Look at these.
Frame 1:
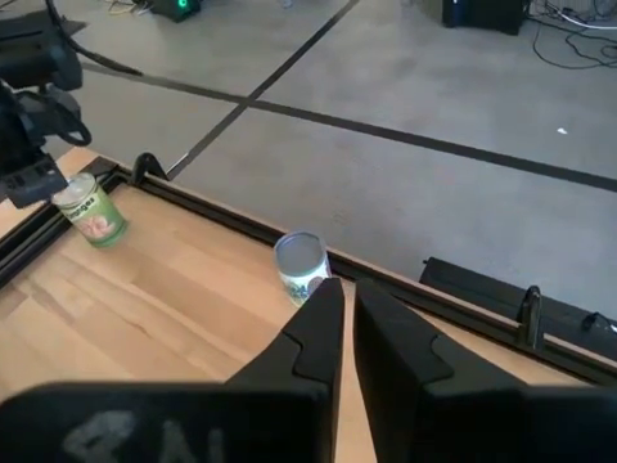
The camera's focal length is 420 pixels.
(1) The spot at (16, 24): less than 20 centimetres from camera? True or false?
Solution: false
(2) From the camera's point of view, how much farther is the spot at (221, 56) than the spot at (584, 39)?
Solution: approximately 56 centimetres
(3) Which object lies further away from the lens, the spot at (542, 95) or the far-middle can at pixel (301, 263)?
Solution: the spot at (542, 95)
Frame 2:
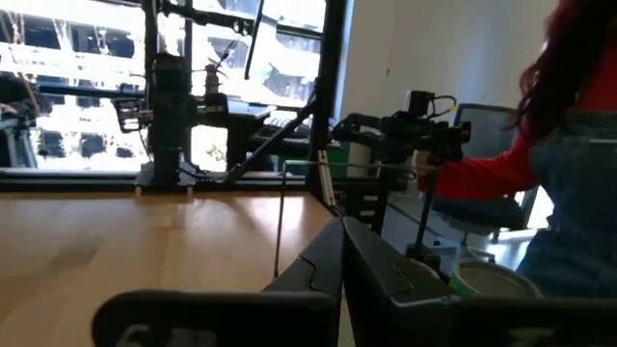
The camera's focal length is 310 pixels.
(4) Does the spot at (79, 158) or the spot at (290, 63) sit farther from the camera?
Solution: the spot at (290, 63)
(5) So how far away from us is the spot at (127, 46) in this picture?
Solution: approximately 263 centimetres
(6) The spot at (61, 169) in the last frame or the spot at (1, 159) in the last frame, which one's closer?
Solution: the spot at (61, 169) in the last frame
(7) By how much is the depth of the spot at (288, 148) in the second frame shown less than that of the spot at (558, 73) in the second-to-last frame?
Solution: 109 centimetres
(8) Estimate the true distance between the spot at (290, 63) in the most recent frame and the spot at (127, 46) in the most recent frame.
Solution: approximately 150 centimetres
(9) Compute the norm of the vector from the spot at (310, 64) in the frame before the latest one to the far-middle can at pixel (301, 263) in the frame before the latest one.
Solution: approximately 236 centimetres
